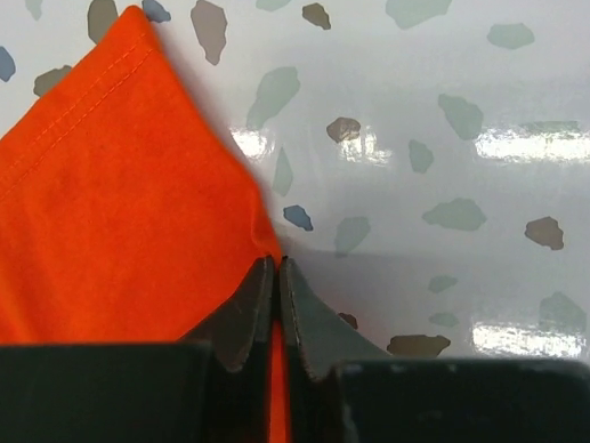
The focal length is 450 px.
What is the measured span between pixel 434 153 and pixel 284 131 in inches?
1.84

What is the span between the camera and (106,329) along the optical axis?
0.174 metres

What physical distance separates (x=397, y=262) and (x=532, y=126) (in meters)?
0.055

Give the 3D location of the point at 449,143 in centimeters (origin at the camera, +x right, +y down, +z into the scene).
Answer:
(4.5, -2.3, 13.3)

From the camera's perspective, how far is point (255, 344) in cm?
8.0

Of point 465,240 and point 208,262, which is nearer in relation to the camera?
point 465,240

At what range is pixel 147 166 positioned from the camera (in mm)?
157

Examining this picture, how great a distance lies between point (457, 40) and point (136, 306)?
0.142 meters

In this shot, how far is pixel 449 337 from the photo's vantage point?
0.144 meters

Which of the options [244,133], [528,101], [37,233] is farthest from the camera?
[37,233]

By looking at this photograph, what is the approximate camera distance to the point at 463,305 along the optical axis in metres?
0.141

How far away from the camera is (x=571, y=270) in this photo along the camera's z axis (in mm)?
131

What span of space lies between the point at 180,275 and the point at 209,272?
0.011 metres

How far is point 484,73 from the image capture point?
0.128 meters

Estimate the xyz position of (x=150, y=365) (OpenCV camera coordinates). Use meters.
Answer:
(-0.011, 0.011, 0.033)

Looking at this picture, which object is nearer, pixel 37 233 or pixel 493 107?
pixel 493 107

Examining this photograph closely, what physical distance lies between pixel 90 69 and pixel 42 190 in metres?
0.051

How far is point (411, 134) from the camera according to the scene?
0.135 m

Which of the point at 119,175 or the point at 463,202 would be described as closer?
the point at 463,202

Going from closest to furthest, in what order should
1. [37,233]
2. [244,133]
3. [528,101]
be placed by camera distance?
1. [528,101]
2. [244,133]
3. [37,233]

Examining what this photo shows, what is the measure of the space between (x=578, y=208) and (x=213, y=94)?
0.115 metres

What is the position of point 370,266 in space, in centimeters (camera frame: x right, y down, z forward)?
(2.4, 1.4, 14.6)

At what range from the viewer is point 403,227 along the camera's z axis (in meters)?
0.141
